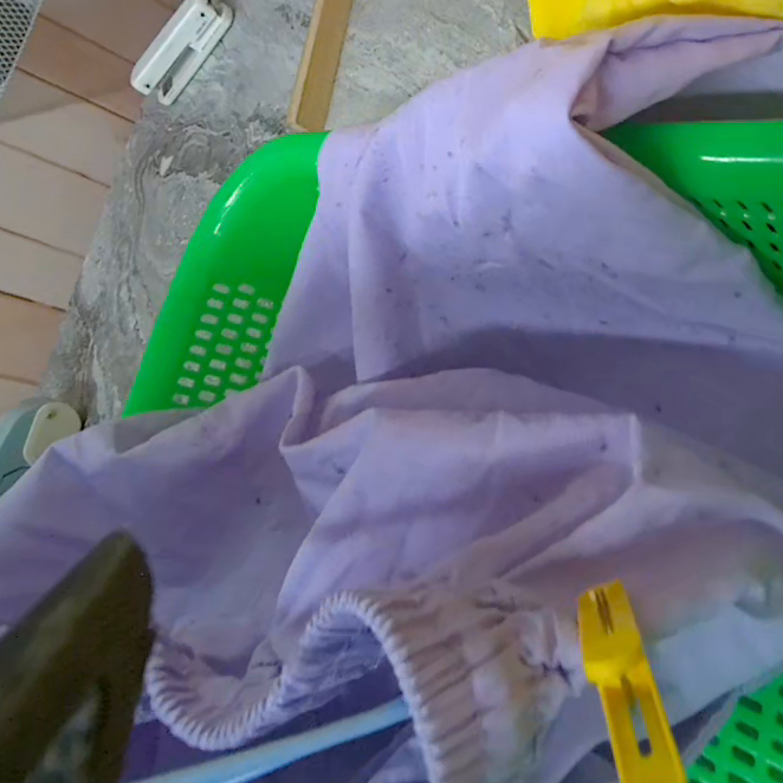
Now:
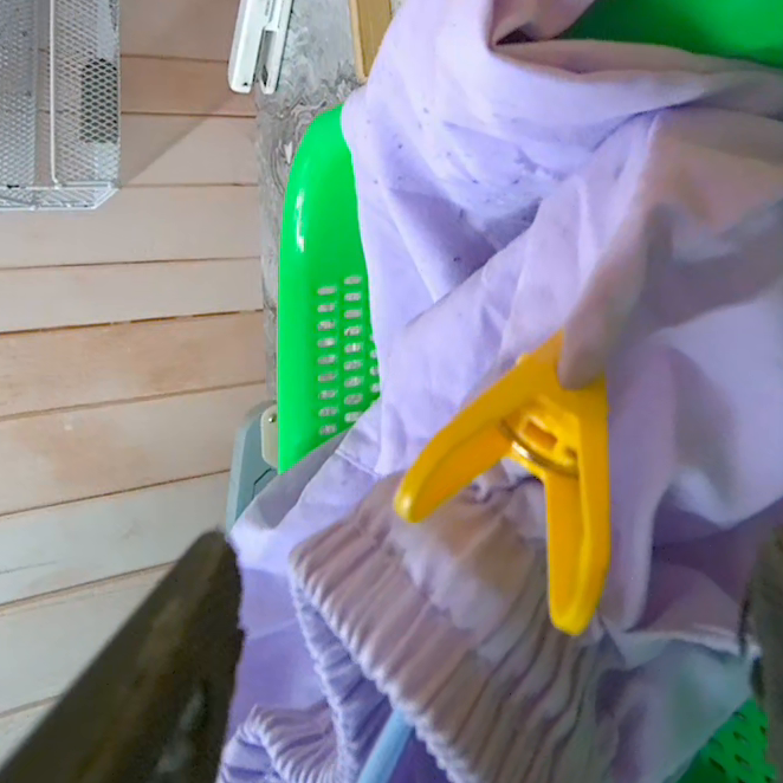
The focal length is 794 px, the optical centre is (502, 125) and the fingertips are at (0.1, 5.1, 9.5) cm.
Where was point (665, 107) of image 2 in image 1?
[648, 211]
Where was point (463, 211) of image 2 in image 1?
[407, 252]
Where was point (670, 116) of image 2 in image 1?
[649, 219]
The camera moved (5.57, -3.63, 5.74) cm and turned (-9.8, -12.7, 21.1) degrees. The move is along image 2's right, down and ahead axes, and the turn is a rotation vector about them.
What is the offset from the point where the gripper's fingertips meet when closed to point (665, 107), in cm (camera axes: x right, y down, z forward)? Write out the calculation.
In image 1: (648, 211)
Lens distortion: small
Without the rotation = (648, 211) rotated by (9.8, 12.7, -21.1) degrees = (835, -18)
Parallax in x = 835 − 665 = 170 px
Pixels from centre = 835 − 502 = 333 px
Depth = (focal length × move right − pixels from centre × move ahead) / parallax = (794 × 5.57 − 333 × 5.74) / 170 = (4422.58 − 1911.42) / 170 = 2511.16 / 170 = 14.8 cm
Right of the camera = (x − centre x) × depth / focal length = (665 − 502) × 14.8 / 794 = 3.0 cm
Down from the camera = (y − centre y) × depth / focal length = (107 − 125) × 14.8 / 794 = -0.3 cm
Offset = (right, down, depth) − fingertips = (3.0, -0.3, 14.8) − (0.1, 5.1, 9.5) = (2.9, -5.4, 5.3) cm
Between the fingers? no
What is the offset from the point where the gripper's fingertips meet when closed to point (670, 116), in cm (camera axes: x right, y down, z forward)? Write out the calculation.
In image 1: (649, 219)
Lens distortion: small
Without the rotation = (649, 219) rotated by (9.8, 12.7, -21.1) degrees = (839, -10)
Parallax in x = 839 − 670 = 169 px
Pixels from centre = 839 − 502 = 337 px
Depth = (focal length × move right − pixels from centre × move ahead) / parallax = (794 × 5.57 − 337 × 5.74) / 169 = (4422.58 − 1934.38) / 169 = 2488.2 / 169 = 14.7 cm
Right of the camera = (x − centre x) × depth / focal length = (670 − 502) × 14.7 / 794 = 3.1 cm
Down from the camera = (y − centre y) × depth / focal length = (116 − 125) × 14.7 / 794 = -0.2 cm
Offset = (right, down, depth) − fingertips = (3.1, -0.2, 14.7) − (0.1, 5.1, 9.5) = (3.0, -5.3, 5.2) cm
Between the fingers? no
